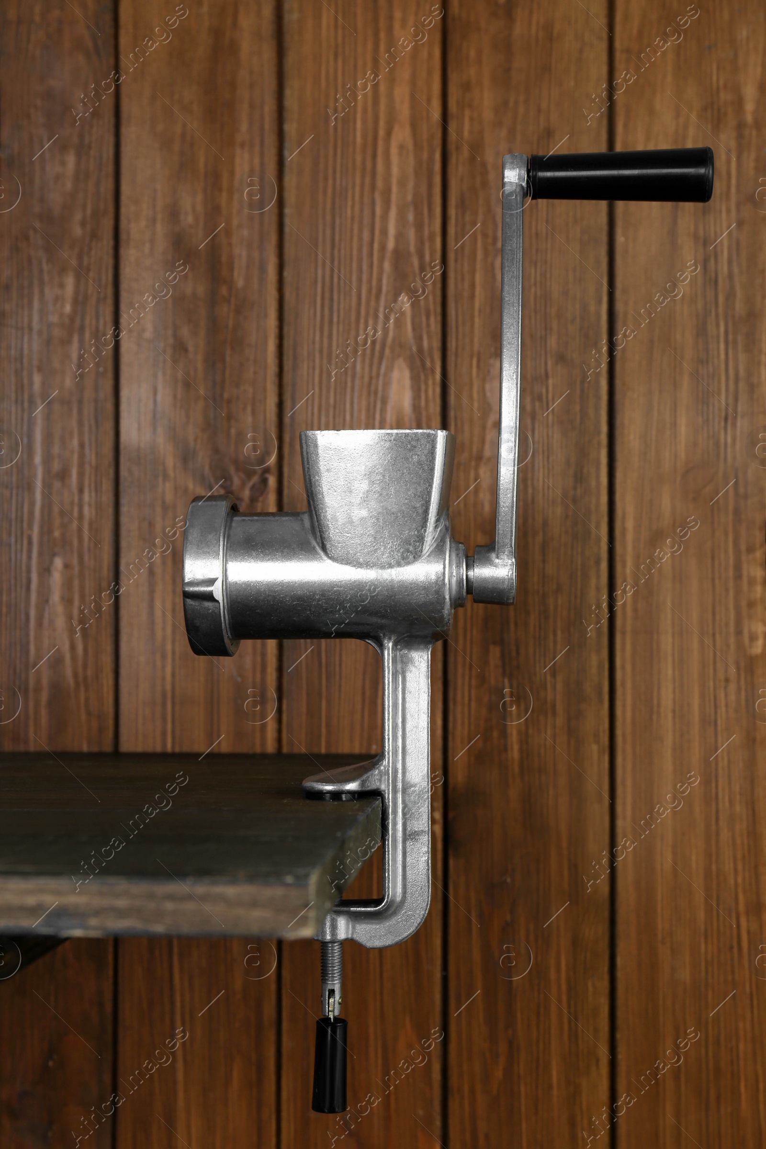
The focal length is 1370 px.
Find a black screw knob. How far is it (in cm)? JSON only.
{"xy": [330, 1066], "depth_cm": 58.0}
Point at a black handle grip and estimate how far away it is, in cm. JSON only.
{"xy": [625, 175], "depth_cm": 59.8}
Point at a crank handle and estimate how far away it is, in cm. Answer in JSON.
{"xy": [559, 185], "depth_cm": 60.3}
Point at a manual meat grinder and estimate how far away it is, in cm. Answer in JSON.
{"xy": [396, 569], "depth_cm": 58.2}
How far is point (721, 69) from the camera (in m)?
0.77
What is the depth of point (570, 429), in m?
0.77
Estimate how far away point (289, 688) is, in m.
0.78
